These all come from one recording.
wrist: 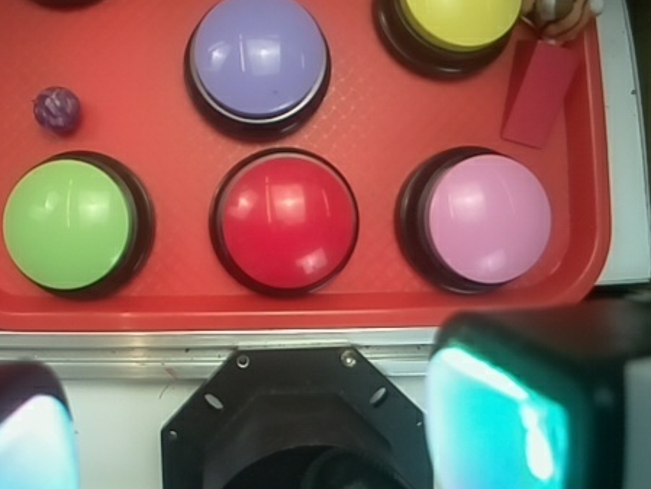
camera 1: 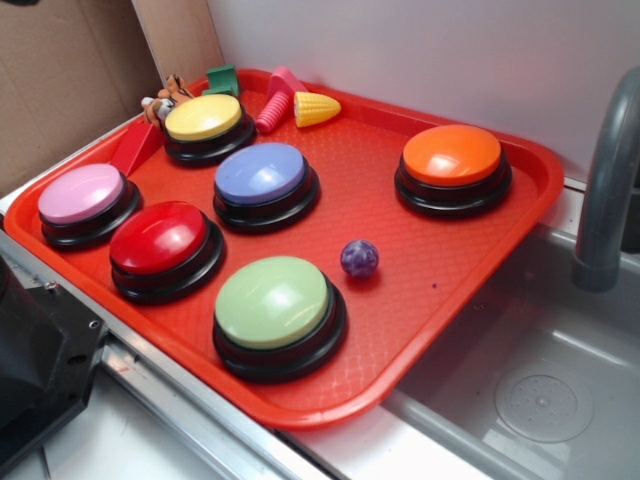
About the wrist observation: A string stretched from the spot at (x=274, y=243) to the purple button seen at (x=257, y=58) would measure 10.0 cm.
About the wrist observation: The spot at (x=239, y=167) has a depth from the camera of 26.3 cm.
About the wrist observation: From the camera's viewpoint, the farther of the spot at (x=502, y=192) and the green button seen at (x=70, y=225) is the spot at (x=502, y=192).
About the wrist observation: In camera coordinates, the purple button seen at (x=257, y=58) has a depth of 25.0 cm.
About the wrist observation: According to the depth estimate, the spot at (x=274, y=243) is 25.7 cm from the camera.
